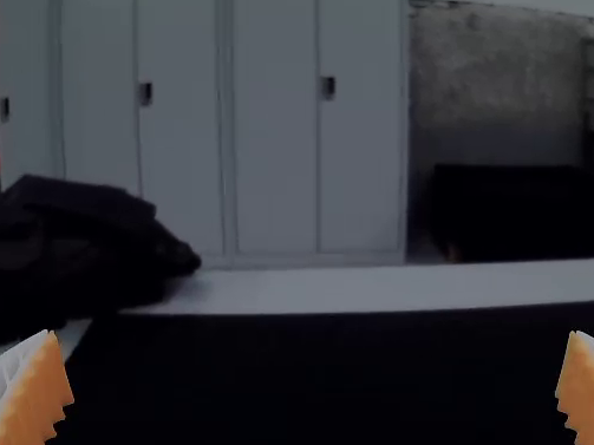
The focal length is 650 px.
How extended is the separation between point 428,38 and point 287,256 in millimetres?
1597

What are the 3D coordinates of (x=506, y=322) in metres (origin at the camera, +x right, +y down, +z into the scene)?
(0.290, 0.138, 0.858)

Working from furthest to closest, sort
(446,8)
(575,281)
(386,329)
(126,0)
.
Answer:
(446,8) → (126,0) → (575,281) → (386,329)

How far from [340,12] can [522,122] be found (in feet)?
4.73

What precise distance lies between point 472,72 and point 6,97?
277.6cm

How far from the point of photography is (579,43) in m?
3.79

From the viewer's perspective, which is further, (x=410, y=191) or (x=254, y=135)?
(x=410, y=191)

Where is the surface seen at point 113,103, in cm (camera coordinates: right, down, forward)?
(-102.6, -67.0, 345.2)

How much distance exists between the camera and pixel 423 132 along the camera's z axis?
3942mm

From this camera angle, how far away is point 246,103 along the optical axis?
3.45 m

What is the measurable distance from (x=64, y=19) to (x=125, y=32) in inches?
15.91

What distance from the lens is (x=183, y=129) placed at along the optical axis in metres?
3.48

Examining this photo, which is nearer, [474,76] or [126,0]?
[126,0]

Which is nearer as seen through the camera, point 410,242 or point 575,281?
point 575,281

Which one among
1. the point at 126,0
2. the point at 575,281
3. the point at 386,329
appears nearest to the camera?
the point at 386,329

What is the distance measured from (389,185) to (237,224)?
85.3cm

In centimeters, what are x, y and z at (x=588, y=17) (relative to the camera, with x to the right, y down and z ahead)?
(193.1, -139.7, 374.8)

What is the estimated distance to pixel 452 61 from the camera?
12.630 feet

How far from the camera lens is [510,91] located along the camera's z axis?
388.8cm

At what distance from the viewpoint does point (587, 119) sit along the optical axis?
3893 mm

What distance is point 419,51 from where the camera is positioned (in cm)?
383.6

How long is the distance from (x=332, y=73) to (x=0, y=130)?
1811 mm

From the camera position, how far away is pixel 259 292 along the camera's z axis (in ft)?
3.38
